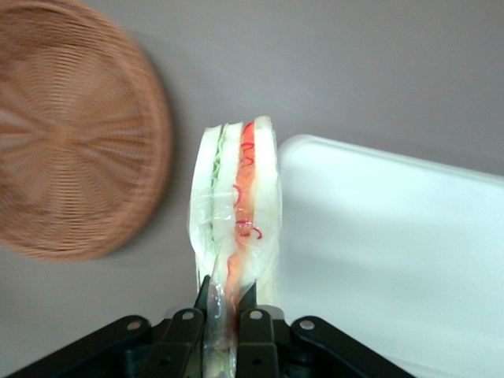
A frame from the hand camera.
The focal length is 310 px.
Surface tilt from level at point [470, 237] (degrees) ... 1°
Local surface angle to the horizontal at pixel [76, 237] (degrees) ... 55°
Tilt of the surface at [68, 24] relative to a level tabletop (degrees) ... 56°
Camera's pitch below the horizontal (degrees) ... 79°
